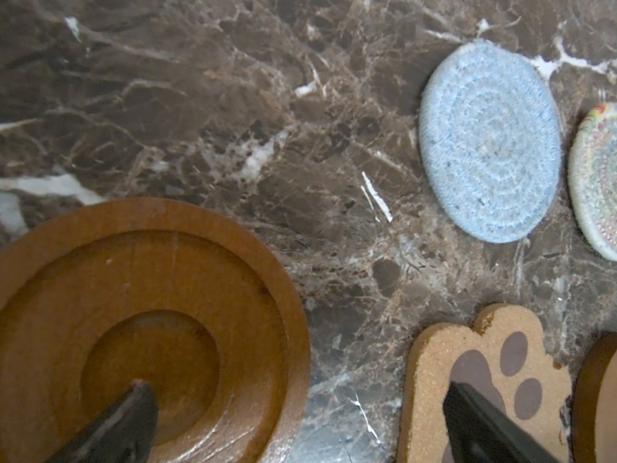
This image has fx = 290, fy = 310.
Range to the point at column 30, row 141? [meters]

around 0.091 meters

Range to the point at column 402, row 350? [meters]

around 0.141 meters

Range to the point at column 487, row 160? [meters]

around 0.163 meters

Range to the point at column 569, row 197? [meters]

around 0.203 meters

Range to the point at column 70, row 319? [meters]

around 0.085 meters

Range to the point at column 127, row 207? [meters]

around 0.091 meters

